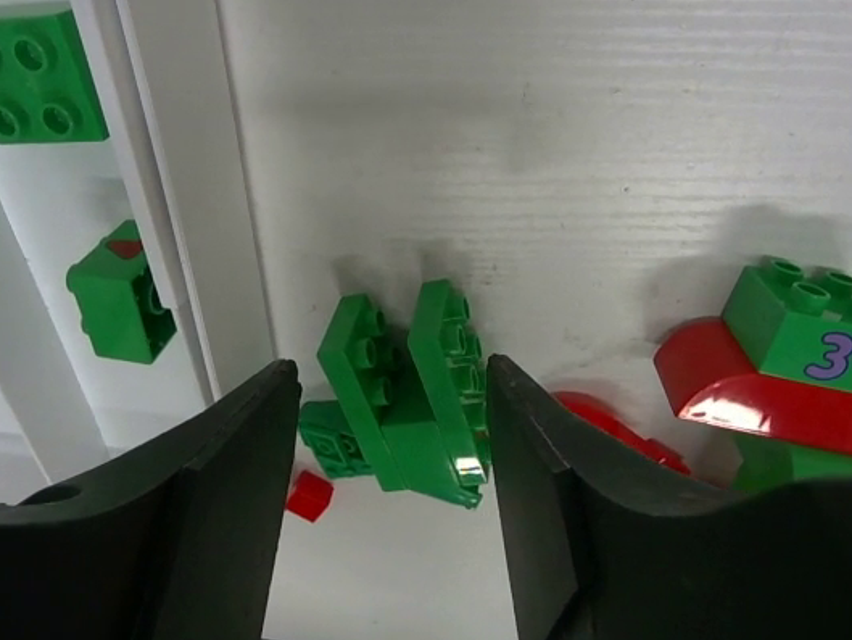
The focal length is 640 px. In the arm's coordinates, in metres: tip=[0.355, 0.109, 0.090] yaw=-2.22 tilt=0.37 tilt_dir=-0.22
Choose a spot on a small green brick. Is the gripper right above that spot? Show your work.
Small green brick: pixel (126, 323)
Where the gripper would land: (428, 248)
Offset right in the image ~ -0.083 m
Offset up in the image ~ -0.009 m
Image right, in the arm's axes = (cos(yaw), sin(yaw)) = (cos(-2.22), sin(-2.22)) = (-0.605, -0.797)
Image up, in the arm's axes = (-sin(yaw), cos(yaw)) = (0.797, -0.605)
Move = offset right * image right + offset up * image up = -0.083 * (-0.605, -0.797) + (-0.009) * (0.797, -0.605) = (0.043, 0.072) m
New position = tip + move = (0.355, 0.109) + (0.043, 0.072) = (0.398, 0.181) m
Length of the move = sqrt(0.043**2 + 0.072**2) = 0.084 m
Lined up (within 0.02 m)? 0.084 >= 0.02, so no
